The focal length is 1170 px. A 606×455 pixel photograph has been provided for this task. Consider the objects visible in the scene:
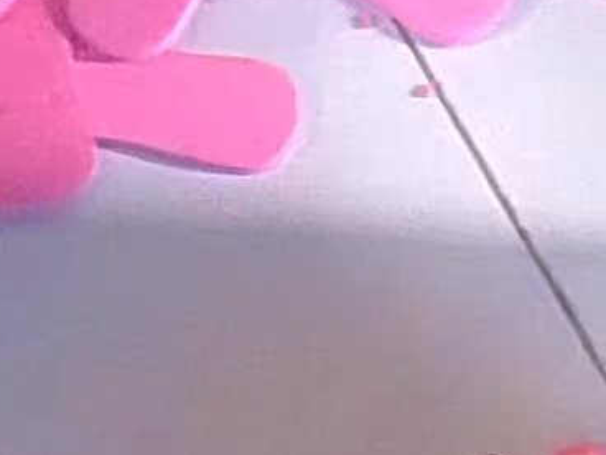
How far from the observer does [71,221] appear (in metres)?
0.65

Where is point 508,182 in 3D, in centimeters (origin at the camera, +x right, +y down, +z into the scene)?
(11.7, -2.6, 66.7)

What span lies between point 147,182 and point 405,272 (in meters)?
0.15

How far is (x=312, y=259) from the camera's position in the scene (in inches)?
26.00

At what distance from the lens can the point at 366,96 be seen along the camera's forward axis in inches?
27.20

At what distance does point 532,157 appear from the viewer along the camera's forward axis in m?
0.67

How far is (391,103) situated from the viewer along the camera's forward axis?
2.259 ft

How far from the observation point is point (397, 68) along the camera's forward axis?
69.4 cm

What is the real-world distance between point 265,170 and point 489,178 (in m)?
0.13

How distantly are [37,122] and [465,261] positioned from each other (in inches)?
10.03

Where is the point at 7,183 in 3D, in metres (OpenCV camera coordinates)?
(-0.164, -0.024, 0.649)

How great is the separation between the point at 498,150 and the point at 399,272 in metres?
0.09

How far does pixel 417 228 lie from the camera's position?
0.67 meters

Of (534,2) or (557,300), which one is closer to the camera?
(557,300)

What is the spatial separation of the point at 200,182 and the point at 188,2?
0.11 meters

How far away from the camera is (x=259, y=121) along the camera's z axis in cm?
68.7

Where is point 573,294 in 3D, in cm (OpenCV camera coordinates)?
(14.7, 3.6, 63.9)

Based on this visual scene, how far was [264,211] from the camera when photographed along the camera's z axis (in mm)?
669

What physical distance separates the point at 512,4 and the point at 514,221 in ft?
0.45
